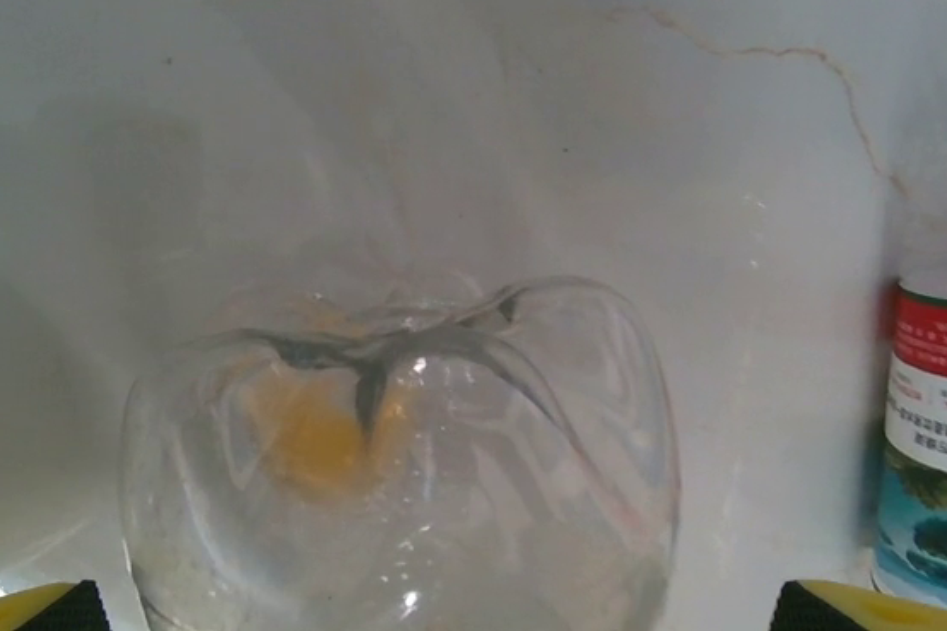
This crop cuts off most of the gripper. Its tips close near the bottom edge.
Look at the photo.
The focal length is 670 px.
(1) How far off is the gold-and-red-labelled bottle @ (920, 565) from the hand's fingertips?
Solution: 157 mm
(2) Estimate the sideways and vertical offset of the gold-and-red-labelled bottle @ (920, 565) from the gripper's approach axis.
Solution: 131 mm right, 54 mm down
